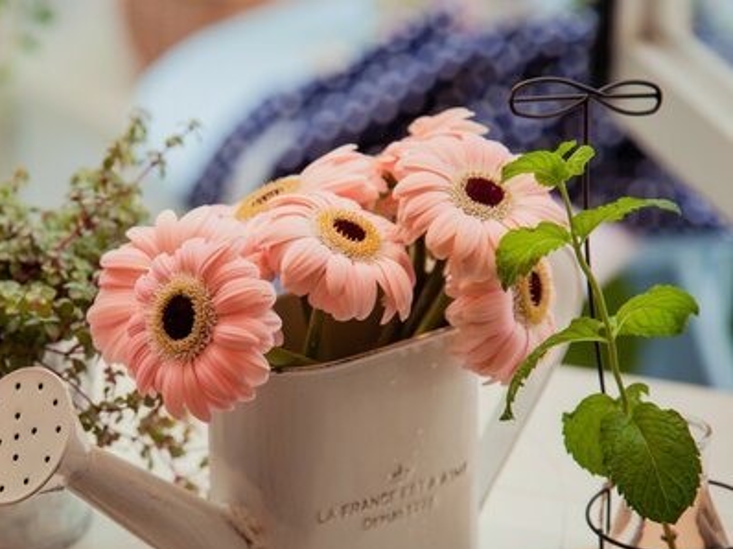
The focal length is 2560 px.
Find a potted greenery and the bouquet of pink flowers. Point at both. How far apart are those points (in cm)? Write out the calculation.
Potted greenery: pixel (634, 463), depth ~ 100.2 cm
Bouquet of pink flowers: pixel (332, 264), depth ~ 101.5 cm
Difference across the image ~ 14.1 cm
Depth difference = 101.5 - 100.2 = 1.3 cm
Straight-line distance = sqrt(difference across the image**2 + depth difference**2) = sqrt(14.1**2 + 1.3**2) = 14.2 cm
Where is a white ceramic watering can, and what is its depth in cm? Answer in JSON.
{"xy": [291, 481], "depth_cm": 107.8}
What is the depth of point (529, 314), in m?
1.06
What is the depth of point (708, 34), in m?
1.74
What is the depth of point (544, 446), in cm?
129.5
